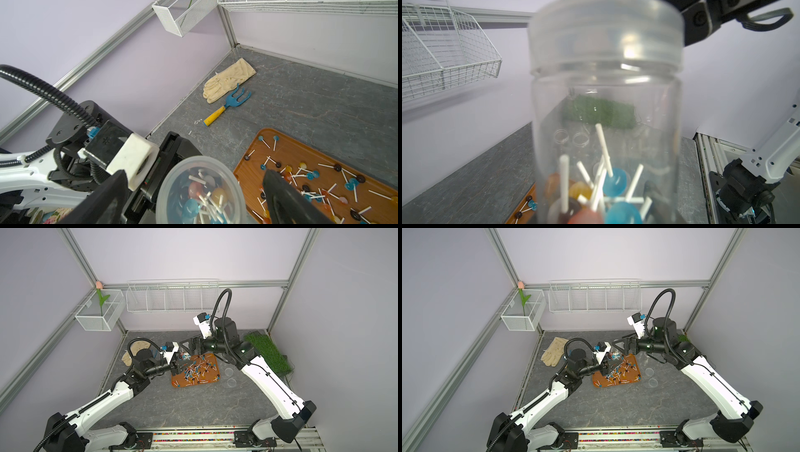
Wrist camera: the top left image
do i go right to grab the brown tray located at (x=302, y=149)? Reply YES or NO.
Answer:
YES
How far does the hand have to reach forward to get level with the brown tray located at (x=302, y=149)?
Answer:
24.3 centimeters
